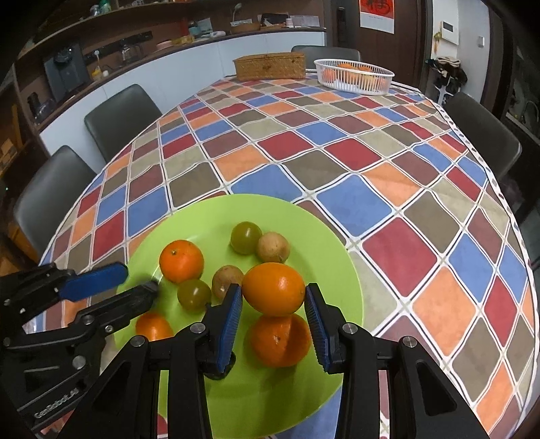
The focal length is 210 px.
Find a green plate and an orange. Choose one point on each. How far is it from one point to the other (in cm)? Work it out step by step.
Green plate: pixel (257, 401), depth ≈ 10.8 cm
Orange: pixel (272, 287), depth ≈ 10.9 cm
Gap across the image ≈ 8.8 cm
Depth gap = 10.9 - 10.8 = 0.1 cm
Straight-line distance = sqrt(gap across the image^2 + depth gap^2) = sqrt(8.8^2 + 0.1^2) = 8.8 cm
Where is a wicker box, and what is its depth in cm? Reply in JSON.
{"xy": [270, 66], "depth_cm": 55.8}
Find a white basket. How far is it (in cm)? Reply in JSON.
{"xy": [374, 83], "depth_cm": 44.1}
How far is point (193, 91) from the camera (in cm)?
114.9
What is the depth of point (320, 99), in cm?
42.7
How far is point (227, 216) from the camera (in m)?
0.205
